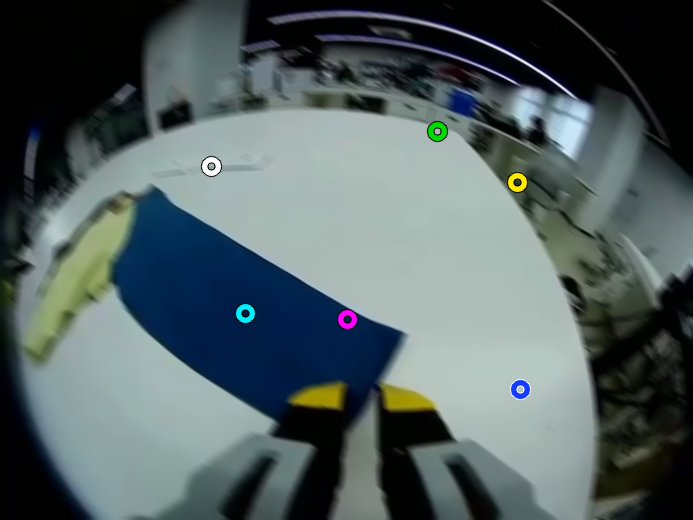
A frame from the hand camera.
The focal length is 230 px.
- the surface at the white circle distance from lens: 31.2cm
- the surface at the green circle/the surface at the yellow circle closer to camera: the surface at the green circle
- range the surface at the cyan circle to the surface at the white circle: 33.2cm
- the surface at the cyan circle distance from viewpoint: 14.4cm
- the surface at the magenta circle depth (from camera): 14.9cm
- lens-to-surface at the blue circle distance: 12.4cm
